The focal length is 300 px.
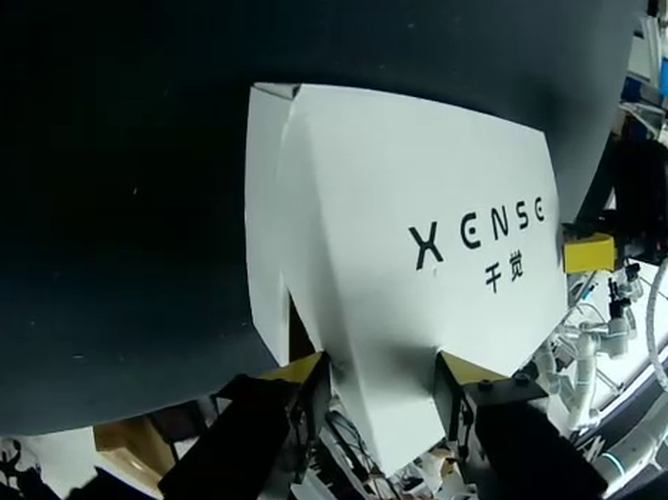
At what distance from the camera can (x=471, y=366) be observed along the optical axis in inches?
3.54

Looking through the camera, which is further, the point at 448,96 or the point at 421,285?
the point at 448,96

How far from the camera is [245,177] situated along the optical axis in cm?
13.5

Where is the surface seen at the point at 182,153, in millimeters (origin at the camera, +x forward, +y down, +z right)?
(114, -41, -67)

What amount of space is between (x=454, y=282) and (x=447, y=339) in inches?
0.97

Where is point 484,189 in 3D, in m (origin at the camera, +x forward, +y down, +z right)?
(0.132, -0.030, 0.073)

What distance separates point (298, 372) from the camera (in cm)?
9.6

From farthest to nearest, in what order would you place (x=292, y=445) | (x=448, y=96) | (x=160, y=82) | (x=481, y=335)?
(x=448, y=96), (x=481, y=335), (x=160, y=82), (x=292, y=445)

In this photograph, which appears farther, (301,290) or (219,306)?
(219,306)

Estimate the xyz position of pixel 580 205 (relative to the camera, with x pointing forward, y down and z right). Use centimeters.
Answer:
(47.4, -9.8, 51.0)

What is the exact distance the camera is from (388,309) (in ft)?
0.337

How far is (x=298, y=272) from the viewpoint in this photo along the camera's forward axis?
11.0 cm

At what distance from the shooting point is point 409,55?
0.448ft

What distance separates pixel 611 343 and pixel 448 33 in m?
1.445

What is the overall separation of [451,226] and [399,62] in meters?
0.095

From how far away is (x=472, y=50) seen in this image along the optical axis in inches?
5.97

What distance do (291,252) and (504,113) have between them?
0.689 ft

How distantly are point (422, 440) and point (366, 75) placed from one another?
18.2 cm

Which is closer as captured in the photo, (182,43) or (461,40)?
(182,43)

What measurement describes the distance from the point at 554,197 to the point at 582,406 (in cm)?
133.5

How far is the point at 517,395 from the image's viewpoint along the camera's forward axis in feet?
0.214

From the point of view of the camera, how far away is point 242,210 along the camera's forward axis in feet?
0.473

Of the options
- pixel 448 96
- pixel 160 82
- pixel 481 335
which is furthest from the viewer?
pixel 448 96
